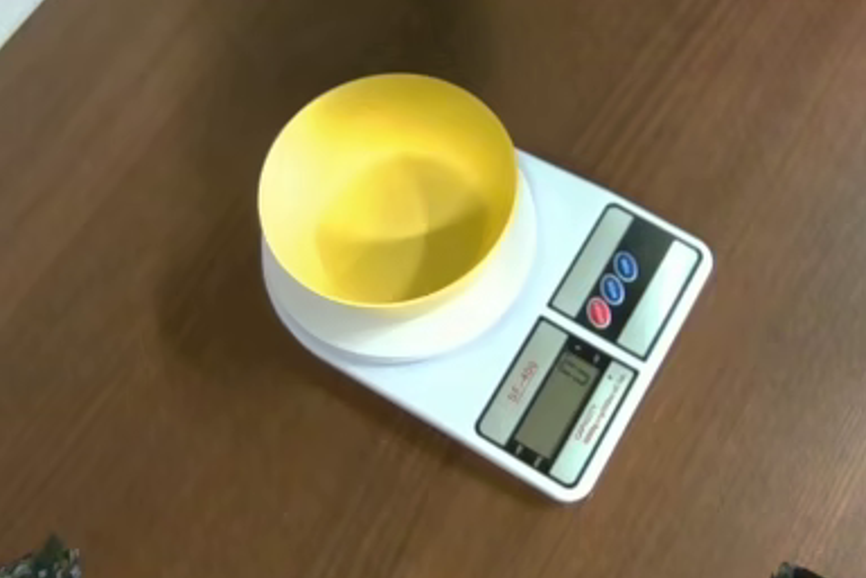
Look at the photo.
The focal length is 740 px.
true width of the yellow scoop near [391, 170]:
11.9 cm
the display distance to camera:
36.0 cm
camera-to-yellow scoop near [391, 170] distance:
38.0 cm
